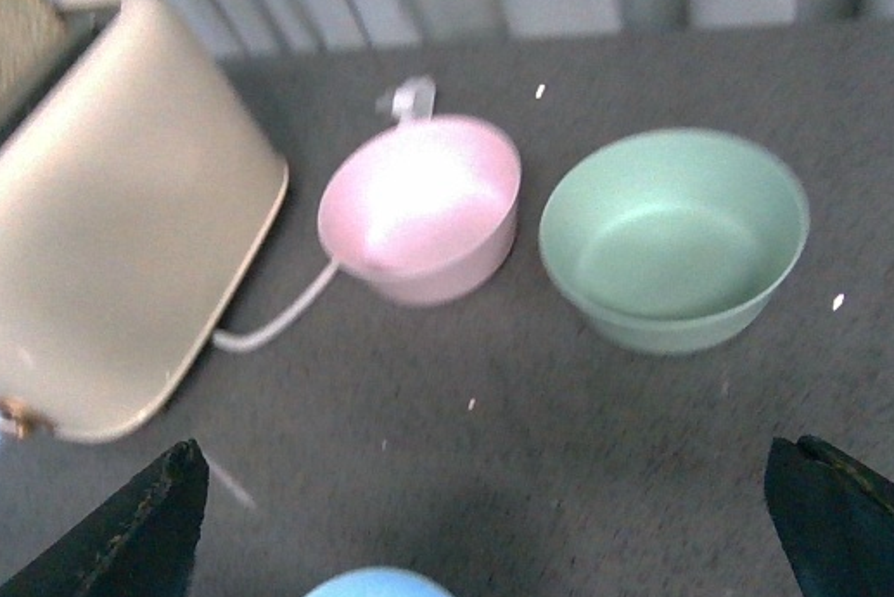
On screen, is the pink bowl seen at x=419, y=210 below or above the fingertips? above
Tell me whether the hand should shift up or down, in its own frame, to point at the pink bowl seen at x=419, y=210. down
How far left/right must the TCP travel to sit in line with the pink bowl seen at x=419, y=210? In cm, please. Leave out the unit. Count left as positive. +0.4
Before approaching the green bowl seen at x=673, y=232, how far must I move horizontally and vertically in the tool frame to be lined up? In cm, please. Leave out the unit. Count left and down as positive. [-13.0, +8.2]
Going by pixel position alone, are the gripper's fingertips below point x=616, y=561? no
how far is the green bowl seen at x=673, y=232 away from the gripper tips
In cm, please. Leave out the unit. 30.0
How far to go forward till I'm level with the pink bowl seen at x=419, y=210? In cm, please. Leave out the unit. 32.5
